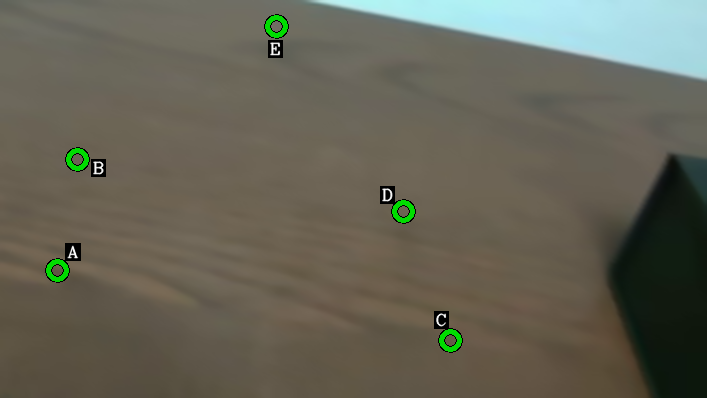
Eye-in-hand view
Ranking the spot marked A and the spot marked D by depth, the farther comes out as the spot marked D.
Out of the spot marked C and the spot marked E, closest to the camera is the spot marked C.
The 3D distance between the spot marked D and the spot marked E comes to 22.1cm.
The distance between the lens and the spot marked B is 38.8cm.
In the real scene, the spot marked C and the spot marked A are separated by 17.8cm, point to point.
